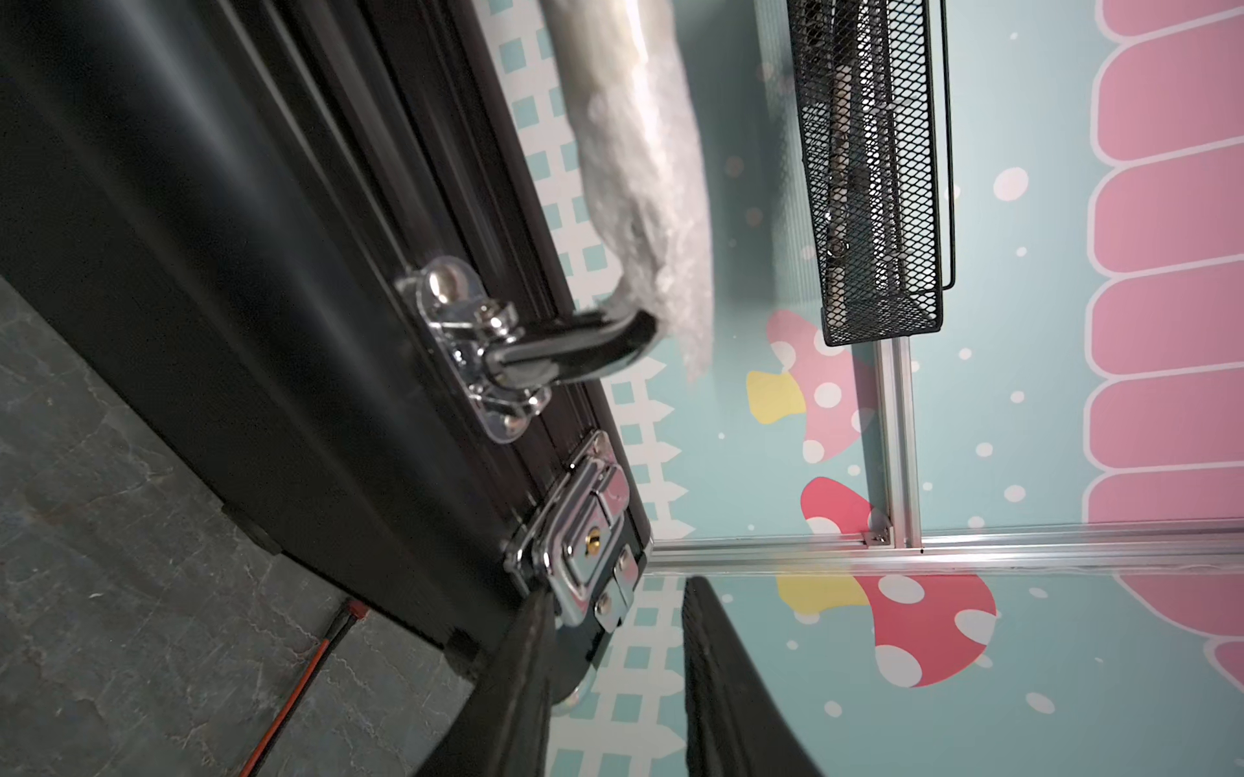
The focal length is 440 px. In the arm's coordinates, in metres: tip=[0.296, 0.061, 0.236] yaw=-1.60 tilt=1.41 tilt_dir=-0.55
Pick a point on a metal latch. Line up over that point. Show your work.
Metal latch: pixel (572, 548)
Spot straight below the gripper: (5, 636)
Gap right in the picture ≈ 0.012 m
Gap up in the picture ≈ 0.018 m
Picture right, in the arm's axes = (cos(yaw), sin(yaw)) = (cos(-1.60), sin(-1.60)) = (-0.029, -1.000)
Picture up, in the arm's axes = (-sin(yaw), cos(yaw)) = (1.000, -0.029)
Move = gap right × picture right + gap up × picture up = 0.012 × (-0.029, -1.000) + 0.018 × (1.000, -0.029) = (0.018, -0.013) m
Target = tip + move = (0.296, 0.061) + (0.018, -0.013) = (0.314, 0.048) m
Length of the move = √(0.018² + (-0.013)²) = 0.022 m
Already lined up (within 0.02 m)? 0.022 ≥ 0.02, so no
